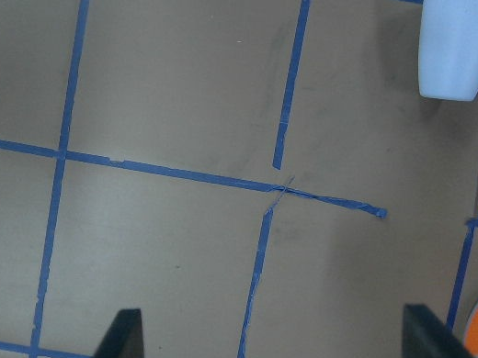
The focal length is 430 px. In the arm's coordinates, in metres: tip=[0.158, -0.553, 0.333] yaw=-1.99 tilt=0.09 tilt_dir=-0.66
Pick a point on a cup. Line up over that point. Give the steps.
Cup: at (461, 16)
Going straight down, the gripper lands at: (245, 208)
Gap right in the image ≈ 0.214 m
Gap up in the image ≈ 0.194 m
Image right, in the arm's axes = (cos(yaw), sin(yaw)) = (cos(-1.99), sin(-1.99)) = (-0.407, -0.913)
Image up, in the arm's axes = (-sin(yaw), cos(yaw)) = (0.913, -0.407)
Move = gap right · image right + gap up · image up = 0.214 · (-0.407, -0.913) + 0.194 · (0.913, -0.407) = (0.090, -0.274) m
Goal = tip + move = (0.158, -0.553) + (0.090, -0.274) = (0.248, -0.827) m
Distance to move = √(0.090² + (-0.274)²) = 0.288 m
Lined up already (within 0.02 m)? 0.288 ≥ 0.02, so no
